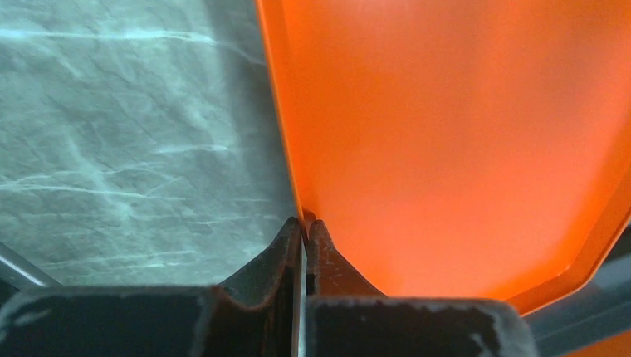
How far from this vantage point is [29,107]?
0.119 meters

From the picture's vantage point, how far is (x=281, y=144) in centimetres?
15.4

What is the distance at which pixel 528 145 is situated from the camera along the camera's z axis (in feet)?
0.568

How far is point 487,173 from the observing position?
179 mm

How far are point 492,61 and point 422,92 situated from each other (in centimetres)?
3.0

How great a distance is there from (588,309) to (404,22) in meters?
0.464

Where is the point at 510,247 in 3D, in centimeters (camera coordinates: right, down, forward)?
(12.7, 4.5, 23.0)

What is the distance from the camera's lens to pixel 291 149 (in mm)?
139

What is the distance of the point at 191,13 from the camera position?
0.113 meters

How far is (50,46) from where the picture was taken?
0.109 meters

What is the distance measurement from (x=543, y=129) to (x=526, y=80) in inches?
1.33

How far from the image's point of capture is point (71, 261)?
16.7cm

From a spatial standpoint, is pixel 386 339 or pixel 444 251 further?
pixel 444 251

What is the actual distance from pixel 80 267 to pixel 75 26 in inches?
4.57

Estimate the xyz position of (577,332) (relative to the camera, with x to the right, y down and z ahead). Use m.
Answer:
(0.327, 0.192, 0.433)

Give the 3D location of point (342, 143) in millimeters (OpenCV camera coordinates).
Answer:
(11, -14, 144)

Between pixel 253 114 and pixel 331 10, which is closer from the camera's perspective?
pixel 331 10

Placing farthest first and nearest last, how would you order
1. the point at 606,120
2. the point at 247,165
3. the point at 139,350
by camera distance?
the point at 606,120 → the point at 247,165 → the point at 139,350

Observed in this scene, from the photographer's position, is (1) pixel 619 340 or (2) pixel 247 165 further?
(1) pixel 619 340

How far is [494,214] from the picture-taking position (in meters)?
0.202

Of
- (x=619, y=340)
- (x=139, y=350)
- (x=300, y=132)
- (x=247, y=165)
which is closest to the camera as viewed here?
(x=139, y=350)

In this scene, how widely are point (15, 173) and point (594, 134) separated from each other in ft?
0.856

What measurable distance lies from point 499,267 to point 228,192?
192 millimetres
